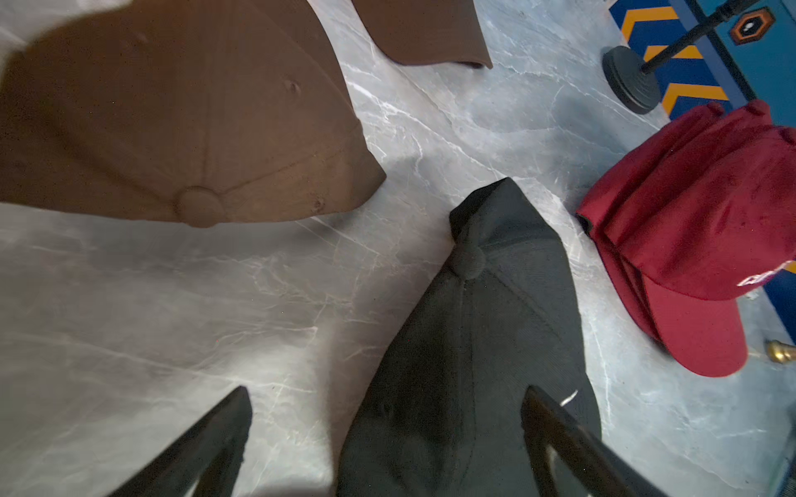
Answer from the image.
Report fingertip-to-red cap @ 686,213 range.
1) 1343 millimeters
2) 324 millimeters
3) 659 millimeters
2)
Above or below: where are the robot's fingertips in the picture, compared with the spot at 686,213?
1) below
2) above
1)
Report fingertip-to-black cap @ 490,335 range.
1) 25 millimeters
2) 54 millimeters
2)
